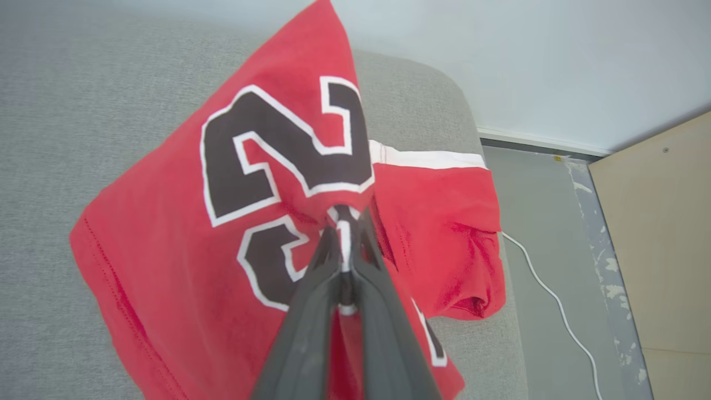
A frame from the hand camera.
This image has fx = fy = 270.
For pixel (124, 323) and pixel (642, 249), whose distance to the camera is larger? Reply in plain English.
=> I think pixel (642, 249).
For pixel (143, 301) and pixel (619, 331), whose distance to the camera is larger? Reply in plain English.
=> I think pixel (619, 331).
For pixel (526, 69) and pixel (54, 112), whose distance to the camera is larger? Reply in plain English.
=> I think pixel (526, 69).
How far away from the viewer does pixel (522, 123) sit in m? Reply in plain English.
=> I'd say 0.729 metres.
